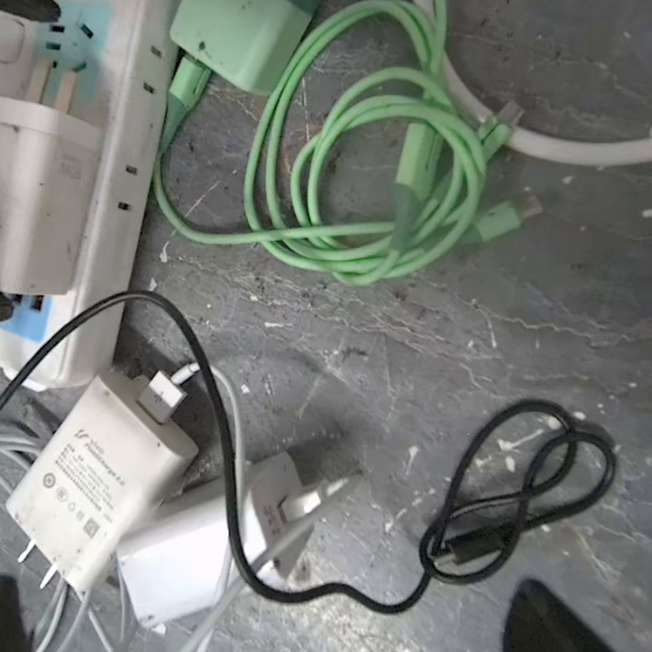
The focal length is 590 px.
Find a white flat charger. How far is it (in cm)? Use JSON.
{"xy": [101, 470], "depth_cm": 21.4}
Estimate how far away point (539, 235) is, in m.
0.20
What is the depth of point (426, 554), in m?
0.20
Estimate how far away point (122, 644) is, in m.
0.24
